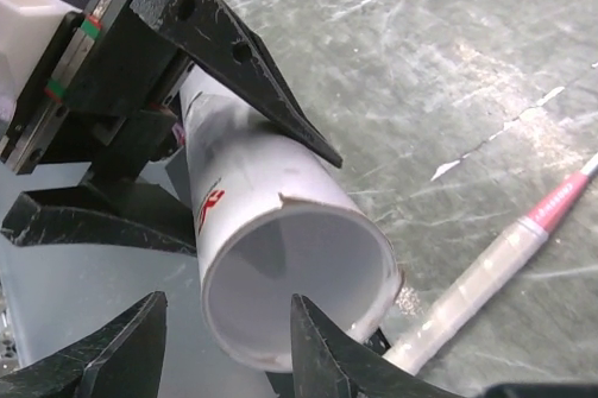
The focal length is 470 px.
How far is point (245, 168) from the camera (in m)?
0.175
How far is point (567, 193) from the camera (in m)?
0.316
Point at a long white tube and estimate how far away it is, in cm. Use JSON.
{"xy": [523, 238], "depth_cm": 32.4}
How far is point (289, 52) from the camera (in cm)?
48.6
